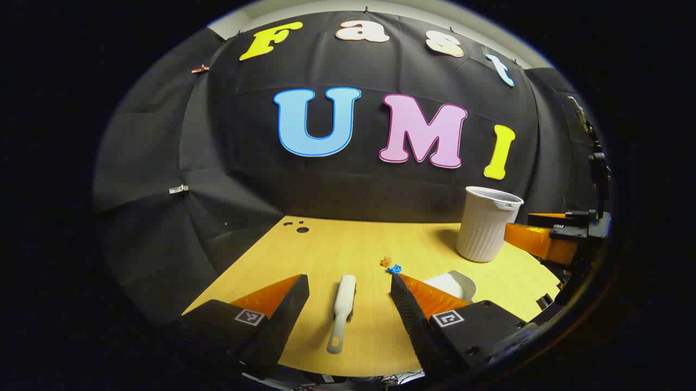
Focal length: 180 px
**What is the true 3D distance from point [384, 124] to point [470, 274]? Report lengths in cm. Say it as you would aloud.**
Sixty-four centimetres

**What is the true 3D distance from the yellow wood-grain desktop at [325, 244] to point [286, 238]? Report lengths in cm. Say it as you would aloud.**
Fifteen centimetres

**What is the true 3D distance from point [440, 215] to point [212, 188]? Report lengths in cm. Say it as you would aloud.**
One hundred six centimetres

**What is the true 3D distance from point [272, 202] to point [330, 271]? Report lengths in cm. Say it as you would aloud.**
Forty-seven centimetres

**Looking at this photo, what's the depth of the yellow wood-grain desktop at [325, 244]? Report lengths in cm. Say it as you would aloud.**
Fifty-eight centimetres

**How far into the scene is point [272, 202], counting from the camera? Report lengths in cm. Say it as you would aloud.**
Seventy-four centimetres

